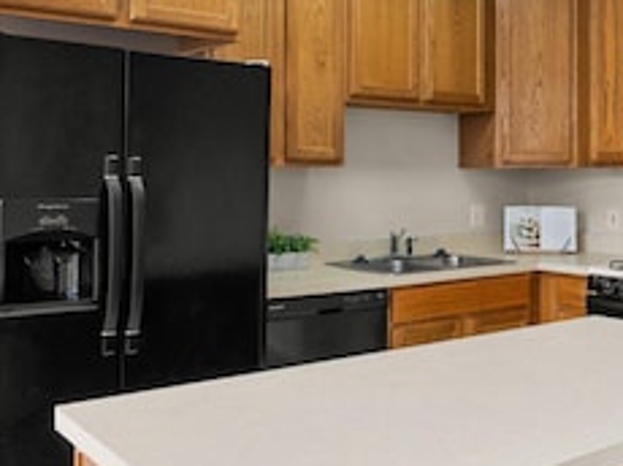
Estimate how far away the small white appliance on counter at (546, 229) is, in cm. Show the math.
Edges: (502, 228), (579, 230)
Real span ≈ 41.5 cm
Span in pixels = √((579 - 502)² + (230 - 228)²) = 77 px
Focal length ≈ 850 px
Distance from the camera = focal length × real span / span in pixels = 850 × 41.5 / 77 = 458.1 cm
